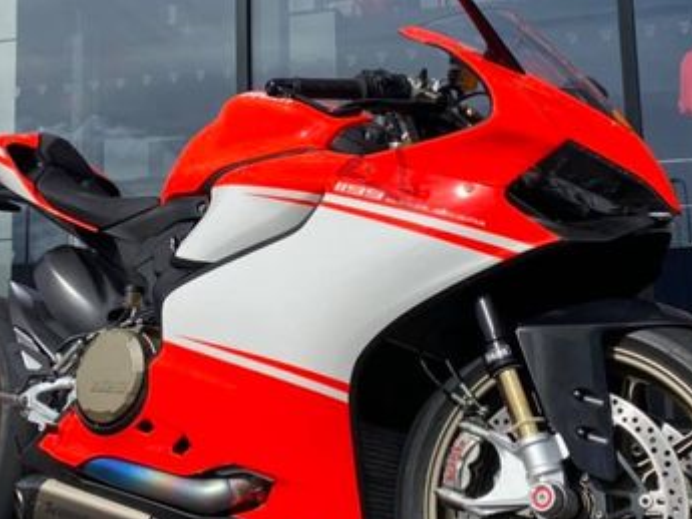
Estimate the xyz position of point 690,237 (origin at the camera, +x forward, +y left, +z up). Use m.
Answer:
(5.94, -1.65, 0.11)

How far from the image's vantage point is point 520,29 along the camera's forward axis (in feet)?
9.08

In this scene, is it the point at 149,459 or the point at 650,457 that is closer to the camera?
the point at 650,457

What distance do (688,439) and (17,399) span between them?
177 centimetres

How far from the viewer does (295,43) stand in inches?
252

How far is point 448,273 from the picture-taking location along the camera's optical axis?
2.41m

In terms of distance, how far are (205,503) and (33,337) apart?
0.94 metres

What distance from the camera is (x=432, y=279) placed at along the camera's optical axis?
2424 millimetres

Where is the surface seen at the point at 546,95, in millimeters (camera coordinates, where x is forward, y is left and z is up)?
(2436, -401, 332)

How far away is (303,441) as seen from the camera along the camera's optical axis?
8.45 feet

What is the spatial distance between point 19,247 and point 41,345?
10.2 feet

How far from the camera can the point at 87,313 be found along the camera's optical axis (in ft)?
10.6

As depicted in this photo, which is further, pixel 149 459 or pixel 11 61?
pixel 11 61

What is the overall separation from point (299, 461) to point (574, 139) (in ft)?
2.89

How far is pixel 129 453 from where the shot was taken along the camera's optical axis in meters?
2.87

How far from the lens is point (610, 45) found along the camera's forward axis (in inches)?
237

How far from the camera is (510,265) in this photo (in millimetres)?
2382

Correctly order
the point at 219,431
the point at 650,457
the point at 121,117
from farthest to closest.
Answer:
the point at 121,117 → the point at 219,431 → the point at 650,457

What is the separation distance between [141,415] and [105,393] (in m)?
0.11

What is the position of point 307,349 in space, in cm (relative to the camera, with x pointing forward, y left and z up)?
(257, 8, -19)

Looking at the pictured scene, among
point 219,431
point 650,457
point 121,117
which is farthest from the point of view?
point 121,117

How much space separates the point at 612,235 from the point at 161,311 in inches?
43.4
